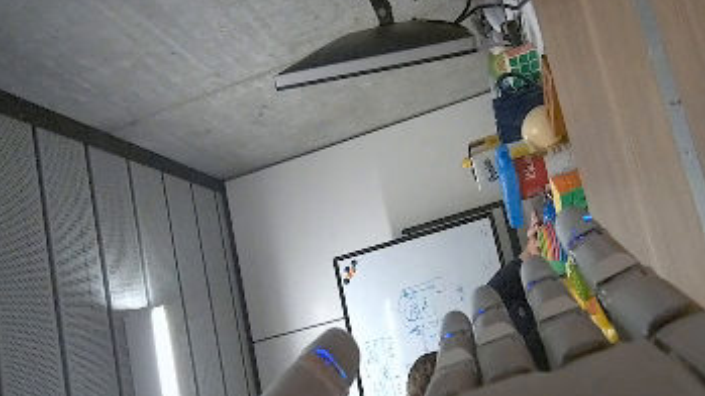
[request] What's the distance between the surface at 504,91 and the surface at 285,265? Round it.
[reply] 212 centimeters
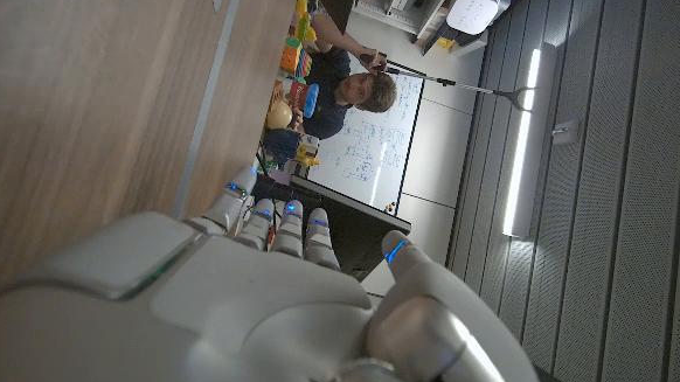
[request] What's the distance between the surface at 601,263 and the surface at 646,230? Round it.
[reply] 24 centimeters
